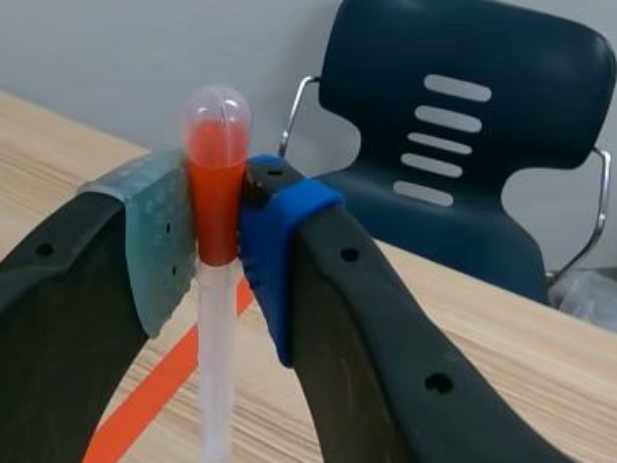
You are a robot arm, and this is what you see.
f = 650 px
The 3D distance between pixel (166, 422) and the dropper near (214, 374) comes to 24 cm.
Measured in 3D, the distance from pixel (450, 4) to pixel (581, 291) is 88 cm.
The distance from the camera to the dropper near (214, 374) comes out to 13 cm.
